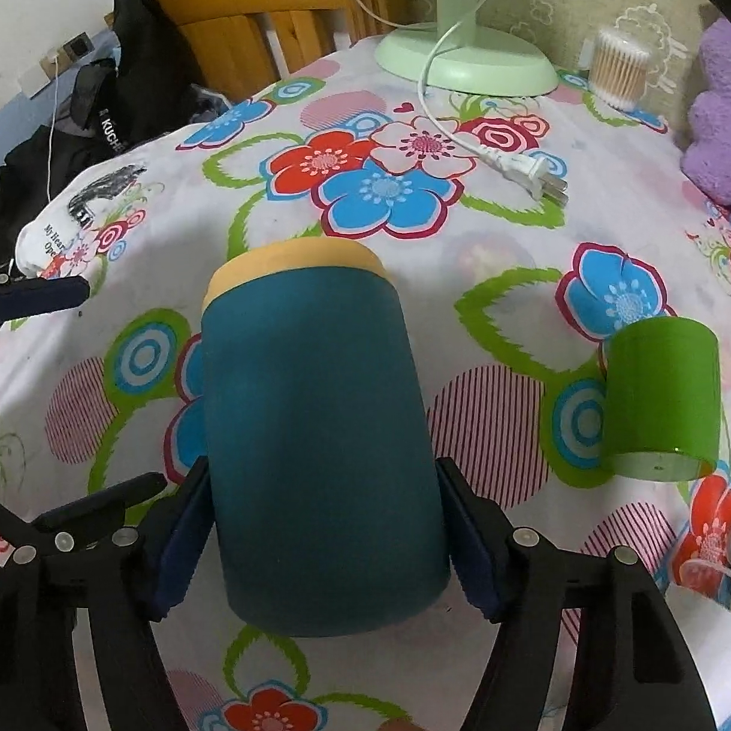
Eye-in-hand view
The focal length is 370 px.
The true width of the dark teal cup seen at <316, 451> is 6.1 centimetres.
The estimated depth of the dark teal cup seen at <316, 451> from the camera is 8.3 centimetres.
